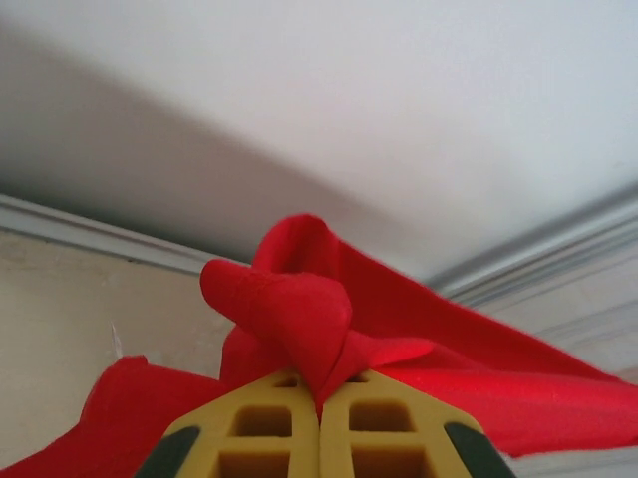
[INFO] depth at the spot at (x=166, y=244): 556 mm
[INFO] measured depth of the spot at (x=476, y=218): 751 mm
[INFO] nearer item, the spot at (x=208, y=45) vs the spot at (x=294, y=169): the spot at (x=208, y=45)
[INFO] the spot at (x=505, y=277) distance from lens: 853 mm
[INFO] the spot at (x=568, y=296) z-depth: 778 mm
